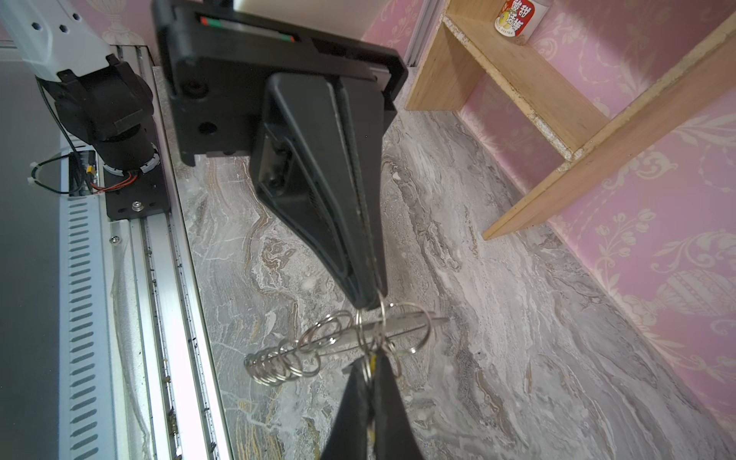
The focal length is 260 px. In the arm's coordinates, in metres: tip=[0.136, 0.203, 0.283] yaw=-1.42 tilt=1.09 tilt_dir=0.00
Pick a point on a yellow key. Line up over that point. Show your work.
Yellow key: pixel (373, 360)
Going straight down, the gripper lands at: (367, 371)
Gap right in the image ≈ -0.001 m
Gap up in the image ≈ 0.002 m
Image right, in the arm's axes = (cos(yaw), sin(yaw)) = (cos(-1.42), sin(-1.42)) = (0.150, -0.989)
Image up, in the arm's axes = (-sin(yaw), cos(yaw)) = (0.989, 0.150)
Move = gap right * image right + gap up * image up = -0.001 * (0.150, -0.989) + 0.002 * (0.989, 0.150) = (0.002, 0.001) m
New position = tip + move = (0.136, 0.203) + (0.002, 0.001) = (0.138, 0.204) m
Distance to move = sqrt(0.002^2 + 0.001^2) = 0.002 m
Lined up before the move (within 0.02 m)? 0.002 < 0.02, so yes
